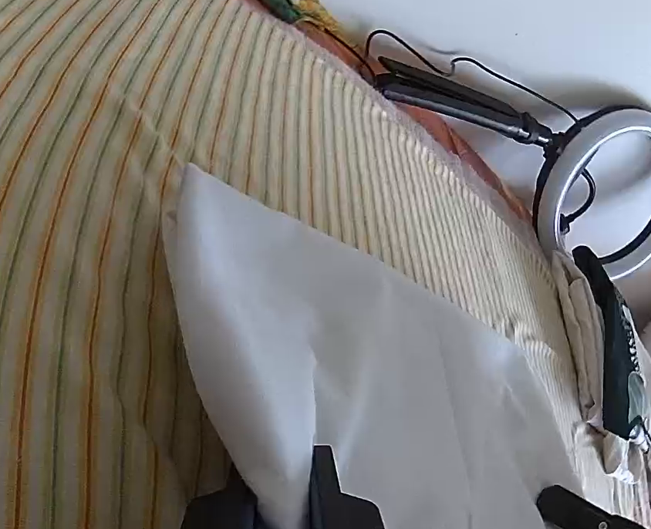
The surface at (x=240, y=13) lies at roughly 27.7 centimetres from the camera.
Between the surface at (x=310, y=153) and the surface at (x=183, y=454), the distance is 16.9 centimetres.
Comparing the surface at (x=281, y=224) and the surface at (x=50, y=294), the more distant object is the surface at (x=281, y=224).
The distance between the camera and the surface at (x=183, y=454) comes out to 12.1 centimetres.
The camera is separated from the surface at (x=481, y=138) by 52.3 centimetres.
